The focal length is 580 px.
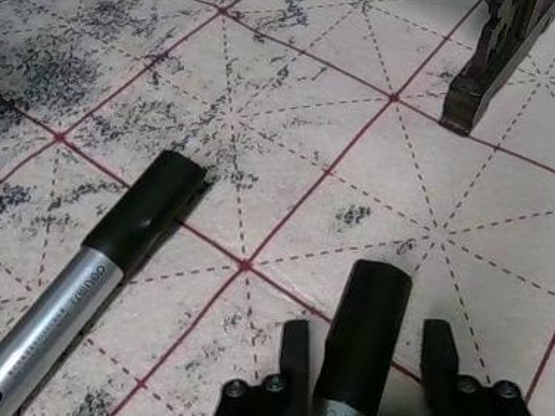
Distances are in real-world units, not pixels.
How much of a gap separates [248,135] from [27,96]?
100 mm

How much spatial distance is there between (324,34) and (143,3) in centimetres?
9.4

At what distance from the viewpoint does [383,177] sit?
0.222 meters

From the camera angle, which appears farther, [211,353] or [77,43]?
[77,43]

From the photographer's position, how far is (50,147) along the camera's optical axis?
24.2 centimetres

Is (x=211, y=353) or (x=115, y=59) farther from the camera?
(x=115, y=59)

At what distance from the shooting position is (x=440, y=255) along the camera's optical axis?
201 millimetres

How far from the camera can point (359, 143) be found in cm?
23.2

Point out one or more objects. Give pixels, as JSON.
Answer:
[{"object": "water-based marker", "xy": [361, 313]}]

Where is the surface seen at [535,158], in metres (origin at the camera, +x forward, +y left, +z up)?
(0.221, -0.103, 0.020)

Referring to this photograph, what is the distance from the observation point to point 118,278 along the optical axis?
0.198m

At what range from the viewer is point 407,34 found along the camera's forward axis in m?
0.269

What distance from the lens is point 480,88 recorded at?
0.217 meters

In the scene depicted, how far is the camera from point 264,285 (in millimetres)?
201

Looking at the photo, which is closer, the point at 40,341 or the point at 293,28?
the point at 40,341

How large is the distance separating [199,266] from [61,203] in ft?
0.201

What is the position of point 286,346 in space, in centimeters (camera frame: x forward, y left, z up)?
(17.6, -0.3, -4.1)
